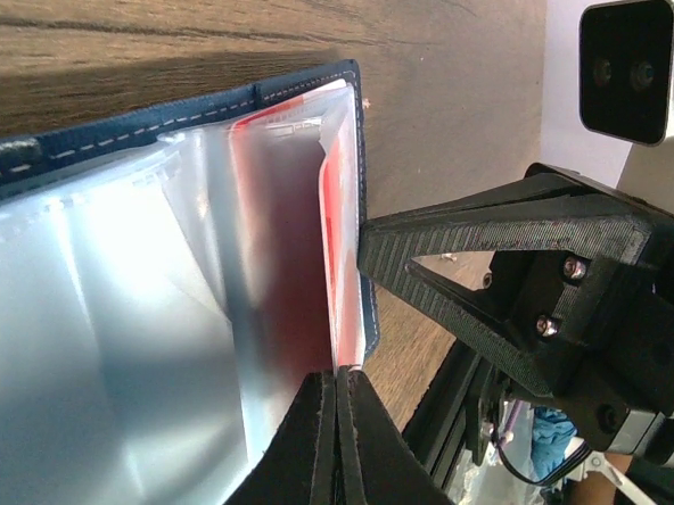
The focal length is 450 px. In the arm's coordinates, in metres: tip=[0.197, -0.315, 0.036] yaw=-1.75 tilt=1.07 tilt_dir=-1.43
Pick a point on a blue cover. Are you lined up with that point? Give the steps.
Blue cover: pixel (1, 166)
Where the gripper would land if lowered vertically: (238, 370)
Offset right in the picture ≈ -0.047 m
Offset up in the picture ≈ 0.049 m
Picture right, in the arm's axes = (cos(yaw), sin(yaw)) = (cos(-1.75), sin(-1.75)) = (-0.178, -0.984)
Picture up, in the arm's axes = (-sin(yaw), cos(yaw)) = (0.984, -0.178)
Move = offset right × picture right + offset up × picture up = -0.047 × (-0.178, -0.984) + 0.049 × (0.984, -0.178) = (0.057, 0.038) m
Goal = tip + move = (0.197, -0.315) + (0.057, 0.038) = (0.254, -0.277) m
Length of the move = √(0.057² + 0.038²) = 0.069 m
Lined up (within 0.02 m)? 0.069 ≥ 0.02, so no
